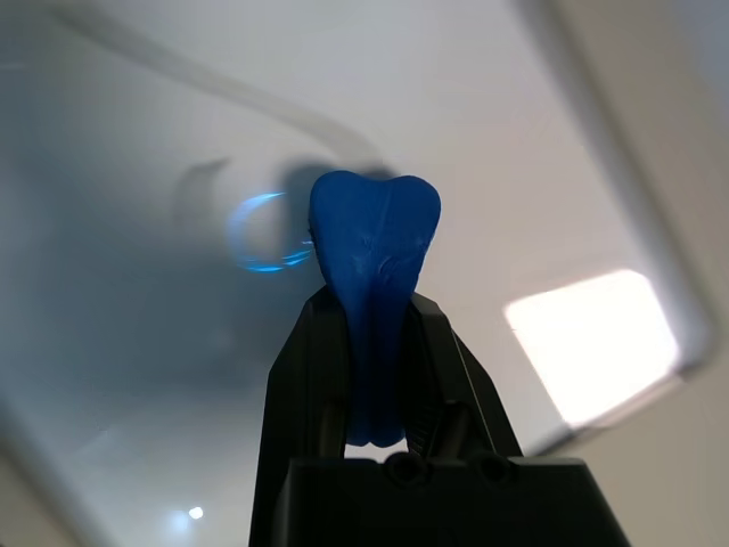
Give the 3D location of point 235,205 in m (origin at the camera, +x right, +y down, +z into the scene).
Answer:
(-0.040, -0.022, 0.147)

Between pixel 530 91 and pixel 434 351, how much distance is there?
0.357 feet

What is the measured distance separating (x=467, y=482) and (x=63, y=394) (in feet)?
0.47

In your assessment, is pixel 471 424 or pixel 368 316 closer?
pixel 471 424

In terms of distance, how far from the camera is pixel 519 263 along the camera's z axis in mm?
168

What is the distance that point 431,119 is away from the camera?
0.15 meters

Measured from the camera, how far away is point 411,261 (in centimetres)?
12.1

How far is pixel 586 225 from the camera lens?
17.0cm

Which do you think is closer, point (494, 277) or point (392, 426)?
point (392, 426)

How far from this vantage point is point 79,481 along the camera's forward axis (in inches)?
6.00

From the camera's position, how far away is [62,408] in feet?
0.48

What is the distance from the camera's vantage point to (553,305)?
0.569 feet

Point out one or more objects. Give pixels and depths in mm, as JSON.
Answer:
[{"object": "blue oblong eraser", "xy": [374, 261], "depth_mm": 120}]

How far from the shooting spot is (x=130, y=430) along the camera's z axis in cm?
15.3

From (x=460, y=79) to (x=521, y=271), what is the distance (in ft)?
0.24

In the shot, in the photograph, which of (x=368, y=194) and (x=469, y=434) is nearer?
(x=469, y=434)

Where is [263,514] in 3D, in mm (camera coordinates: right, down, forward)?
(-14, 35, 65)

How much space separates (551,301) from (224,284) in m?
0.12
